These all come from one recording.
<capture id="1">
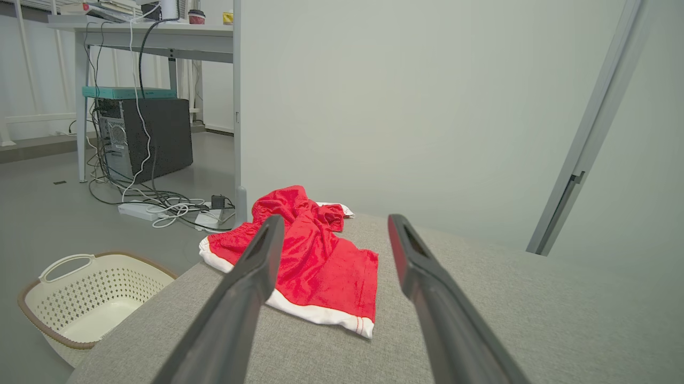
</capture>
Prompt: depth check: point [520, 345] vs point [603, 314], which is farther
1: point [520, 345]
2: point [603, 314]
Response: 2: point [603, 314]

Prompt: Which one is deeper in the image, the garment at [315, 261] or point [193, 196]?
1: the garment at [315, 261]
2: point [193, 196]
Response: 2: point [193, 196]

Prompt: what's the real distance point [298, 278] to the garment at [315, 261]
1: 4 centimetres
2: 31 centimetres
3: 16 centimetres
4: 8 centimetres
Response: 1: 4 centimetres

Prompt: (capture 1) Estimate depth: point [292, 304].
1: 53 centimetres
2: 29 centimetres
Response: 2: 29 centimetres

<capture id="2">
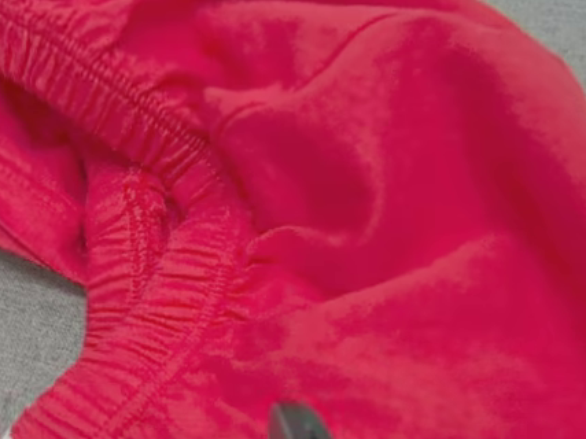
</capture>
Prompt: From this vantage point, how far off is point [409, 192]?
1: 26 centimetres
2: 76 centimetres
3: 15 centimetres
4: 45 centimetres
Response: 3: 15 centimetres

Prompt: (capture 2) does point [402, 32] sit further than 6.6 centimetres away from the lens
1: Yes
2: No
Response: 1: Yes

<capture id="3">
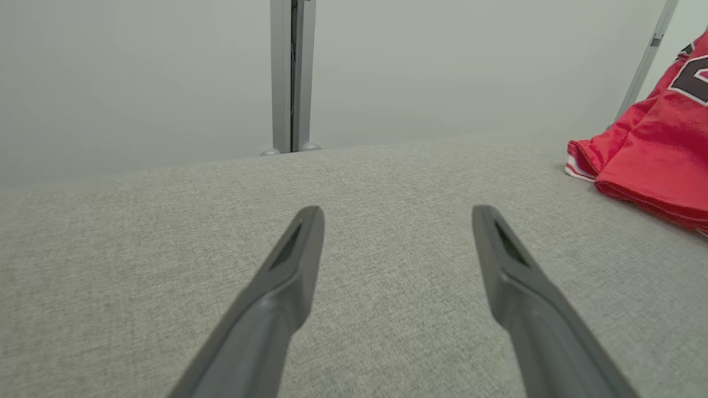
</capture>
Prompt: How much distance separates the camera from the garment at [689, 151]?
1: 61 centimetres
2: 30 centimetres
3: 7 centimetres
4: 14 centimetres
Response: 2: 30 centimetres

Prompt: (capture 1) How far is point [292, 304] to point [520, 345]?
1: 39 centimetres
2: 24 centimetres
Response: 2: 24 centimetres

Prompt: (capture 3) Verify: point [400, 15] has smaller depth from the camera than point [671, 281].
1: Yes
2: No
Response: 2: No

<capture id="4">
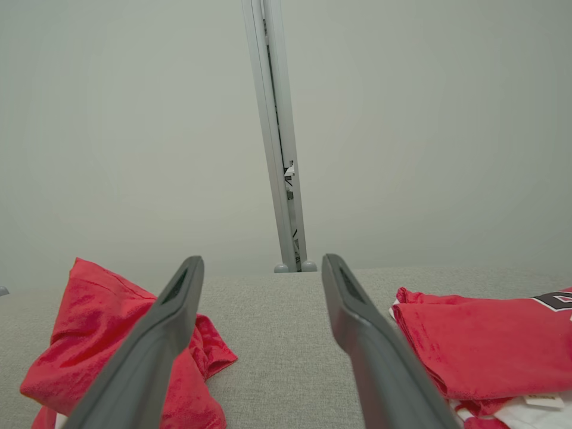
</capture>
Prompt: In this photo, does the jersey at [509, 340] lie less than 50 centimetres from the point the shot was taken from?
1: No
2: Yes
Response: 2: Yes

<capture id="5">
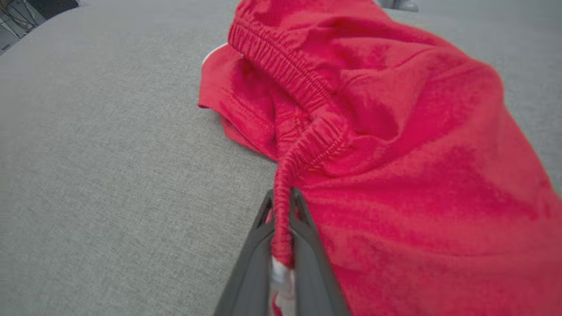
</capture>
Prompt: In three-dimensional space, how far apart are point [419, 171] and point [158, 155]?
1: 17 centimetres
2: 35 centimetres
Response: 1: 17 centimetres

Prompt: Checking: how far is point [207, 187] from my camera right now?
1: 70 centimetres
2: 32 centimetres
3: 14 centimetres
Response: 3: 14 centimetres

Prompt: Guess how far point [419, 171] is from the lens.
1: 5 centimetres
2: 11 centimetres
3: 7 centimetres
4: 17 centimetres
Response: 2: 11 centimetres

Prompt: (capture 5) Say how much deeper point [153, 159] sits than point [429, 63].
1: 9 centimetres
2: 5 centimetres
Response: 2: 5 centimetres

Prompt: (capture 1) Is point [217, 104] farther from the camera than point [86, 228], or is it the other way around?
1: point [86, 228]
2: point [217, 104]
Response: 2: point [217, 104]

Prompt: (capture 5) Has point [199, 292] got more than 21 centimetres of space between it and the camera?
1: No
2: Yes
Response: 1: No

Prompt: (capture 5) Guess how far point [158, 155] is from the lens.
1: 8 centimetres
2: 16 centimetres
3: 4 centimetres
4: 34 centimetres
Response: 2: 16 centimetres

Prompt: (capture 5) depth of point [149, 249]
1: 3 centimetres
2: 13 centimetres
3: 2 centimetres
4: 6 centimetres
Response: 2: 13 centimetres

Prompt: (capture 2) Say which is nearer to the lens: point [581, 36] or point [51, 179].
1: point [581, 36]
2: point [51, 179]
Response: 2: point [51, 179]

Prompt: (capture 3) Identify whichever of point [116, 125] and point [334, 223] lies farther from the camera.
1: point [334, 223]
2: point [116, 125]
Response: 2: point [116, 125]

